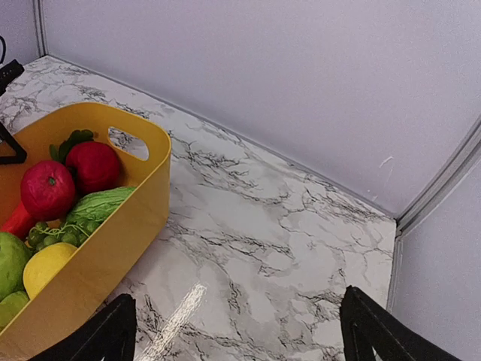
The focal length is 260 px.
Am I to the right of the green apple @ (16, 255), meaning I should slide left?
yes
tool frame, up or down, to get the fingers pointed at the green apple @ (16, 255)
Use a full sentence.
For pointing at the green apple @ (16, 255), the required vertical shift in the gripper frame is down.
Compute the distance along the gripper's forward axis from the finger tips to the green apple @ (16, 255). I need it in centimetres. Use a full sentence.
The forward offset of the green apple @ (16, 255) from the gripper's fingertips along the gripper's axis is 8.3 centimetres.
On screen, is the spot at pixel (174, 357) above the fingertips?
No.
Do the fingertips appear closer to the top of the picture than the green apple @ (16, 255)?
No.
